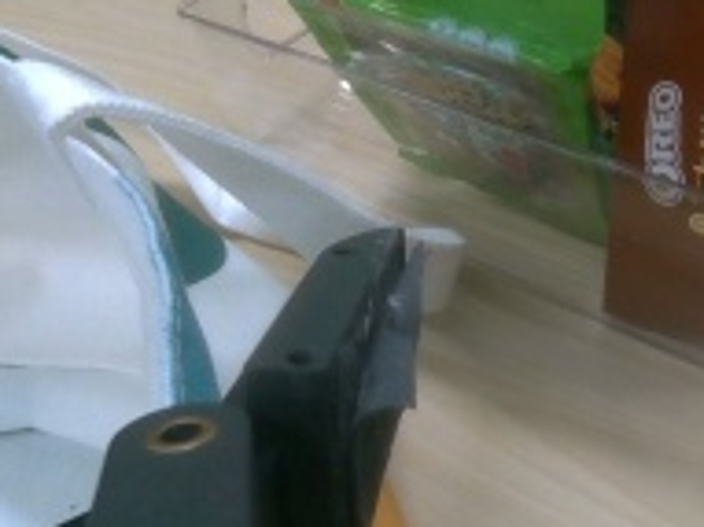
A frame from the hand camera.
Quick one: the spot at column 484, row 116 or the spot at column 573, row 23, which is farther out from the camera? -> spot at column 484, row 116
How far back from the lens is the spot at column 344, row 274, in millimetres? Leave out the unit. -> 91
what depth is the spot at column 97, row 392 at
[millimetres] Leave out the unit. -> 284
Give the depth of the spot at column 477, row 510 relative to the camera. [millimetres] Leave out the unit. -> 242
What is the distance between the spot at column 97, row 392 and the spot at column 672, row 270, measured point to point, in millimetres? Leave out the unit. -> 191
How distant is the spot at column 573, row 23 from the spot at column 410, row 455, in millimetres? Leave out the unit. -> 145
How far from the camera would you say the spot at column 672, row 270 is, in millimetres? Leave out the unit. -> 239
